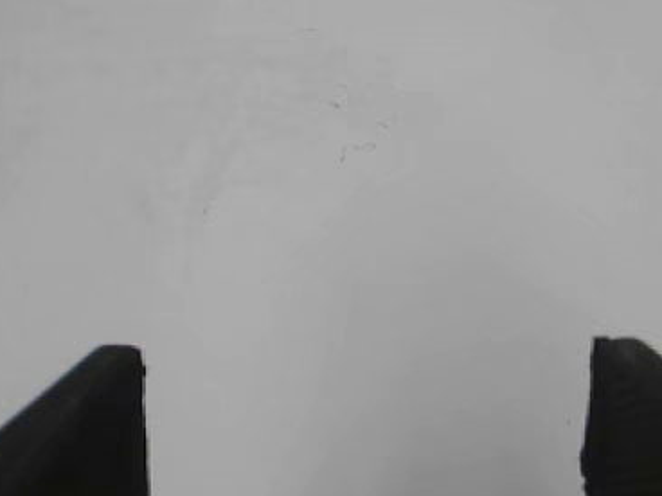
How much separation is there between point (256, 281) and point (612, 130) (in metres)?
0.210

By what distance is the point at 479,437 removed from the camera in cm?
37.3

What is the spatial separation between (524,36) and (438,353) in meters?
0.217

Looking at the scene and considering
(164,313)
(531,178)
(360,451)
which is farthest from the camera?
(531,178)

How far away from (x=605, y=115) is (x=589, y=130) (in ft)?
0.049

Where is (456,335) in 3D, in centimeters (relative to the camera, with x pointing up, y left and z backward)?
(-4.0, -5.7, -40.0)

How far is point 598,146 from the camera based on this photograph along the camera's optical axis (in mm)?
463

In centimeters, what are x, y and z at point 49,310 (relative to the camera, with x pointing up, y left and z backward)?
(-2.8, 12.8, -41.2)

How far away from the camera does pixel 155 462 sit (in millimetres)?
370

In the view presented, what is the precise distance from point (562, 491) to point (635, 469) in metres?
0.273

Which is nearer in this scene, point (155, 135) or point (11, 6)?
point (155, 135)

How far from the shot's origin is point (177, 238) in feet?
1.421

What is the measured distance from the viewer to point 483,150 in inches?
18.20

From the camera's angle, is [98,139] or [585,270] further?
[98,139]

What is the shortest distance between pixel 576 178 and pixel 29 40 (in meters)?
0.316

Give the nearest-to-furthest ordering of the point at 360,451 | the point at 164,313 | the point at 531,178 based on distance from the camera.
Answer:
the point at 360,451, the point at 164,313, the point at 531,178

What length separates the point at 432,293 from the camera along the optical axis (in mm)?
413

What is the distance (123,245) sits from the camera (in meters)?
0.431

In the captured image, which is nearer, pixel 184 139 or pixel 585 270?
pixel 585 270

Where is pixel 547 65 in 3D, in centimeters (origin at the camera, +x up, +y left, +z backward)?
(10.5, -12.4, -49.7)

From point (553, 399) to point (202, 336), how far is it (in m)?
0.158

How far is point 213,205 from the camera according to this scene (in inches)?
17.48

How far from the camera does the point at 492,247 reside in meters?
0.427
